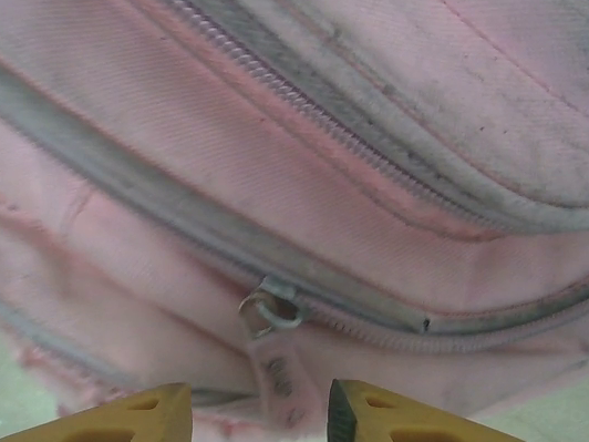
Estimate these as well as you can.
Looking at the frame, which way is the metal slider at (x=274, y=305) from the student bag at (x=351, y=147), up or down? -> down
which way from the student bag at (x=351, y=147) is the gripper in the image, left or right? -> left
